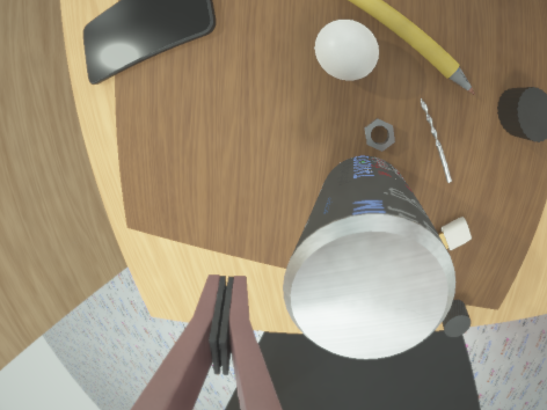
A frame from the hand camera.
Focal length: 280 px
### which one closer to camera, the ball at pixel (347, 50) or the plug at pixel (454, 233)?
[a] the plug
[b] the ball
b

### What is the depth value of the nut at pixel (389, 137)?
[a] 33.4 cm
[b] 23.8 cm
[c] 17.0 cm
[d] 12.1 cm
c

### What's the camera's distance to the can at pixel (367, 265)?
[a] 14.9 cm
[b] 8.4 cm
b

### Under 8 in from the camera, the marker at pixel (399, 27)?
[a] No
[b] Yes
b

